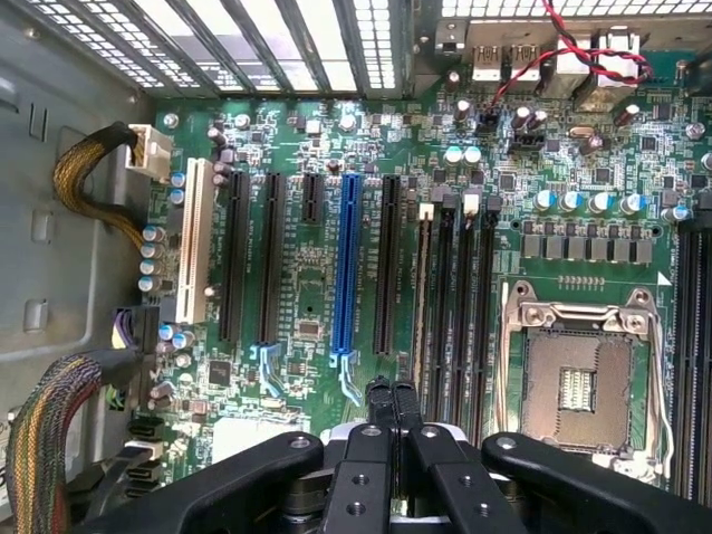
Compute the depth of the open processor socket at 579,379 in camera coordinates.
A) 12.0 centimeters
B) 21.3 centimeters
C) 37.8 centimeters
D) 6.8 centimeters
B

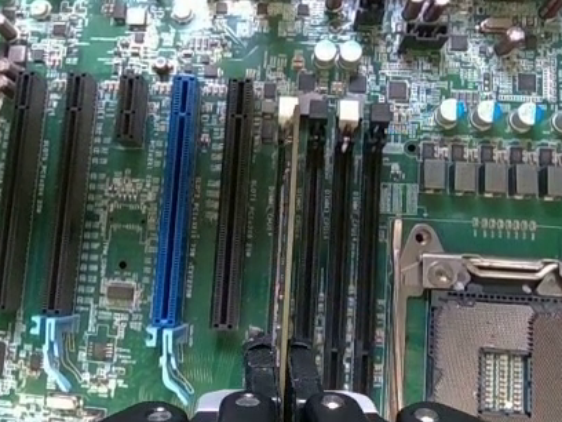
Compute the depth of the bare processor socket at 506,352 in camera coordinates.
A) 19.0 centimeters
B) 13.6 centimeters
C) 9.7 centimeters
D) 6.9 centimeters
A

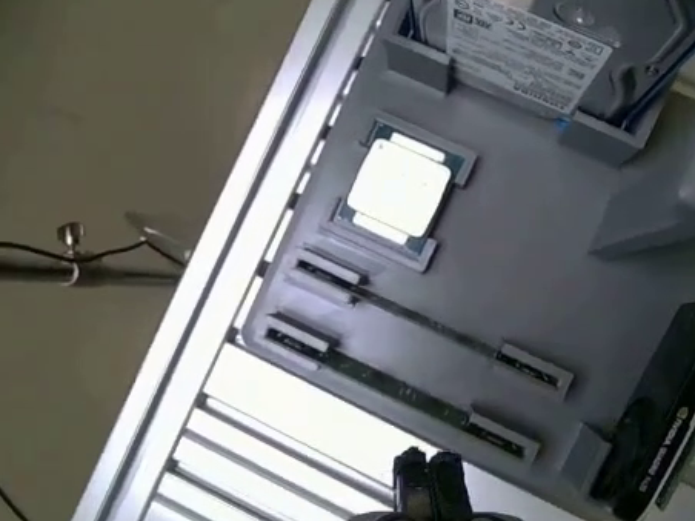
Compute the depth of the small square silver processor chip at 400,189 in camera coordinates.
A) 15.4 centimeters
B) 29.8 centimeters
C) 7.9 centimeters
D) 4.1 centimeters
B

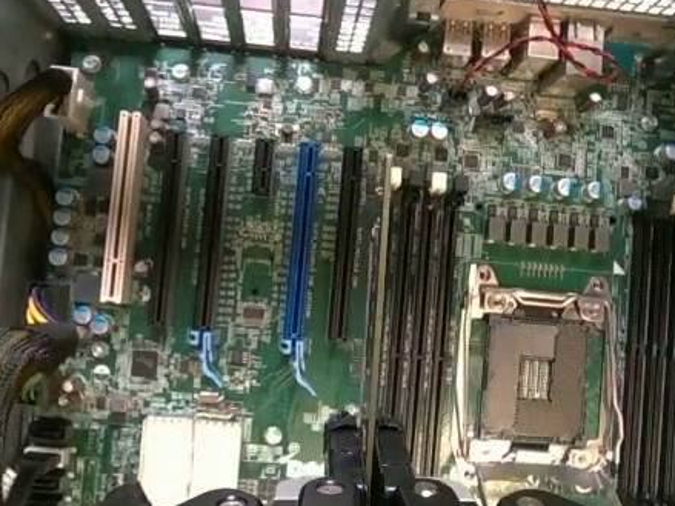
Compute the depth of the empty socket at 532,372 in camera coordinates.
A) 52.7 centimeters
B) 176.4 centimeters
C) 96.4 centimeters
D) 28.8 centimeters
D

